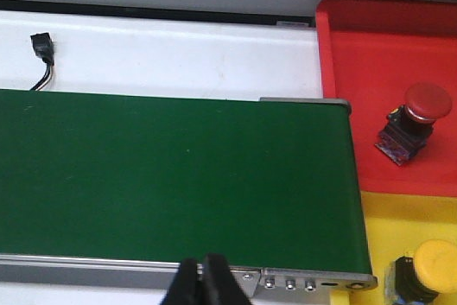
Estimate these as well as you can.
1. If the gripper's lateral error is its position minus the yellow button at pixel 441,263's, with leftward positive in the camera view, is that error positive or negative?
Positive
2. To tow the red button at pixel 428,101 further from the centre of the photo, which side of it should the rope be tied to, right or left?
Right
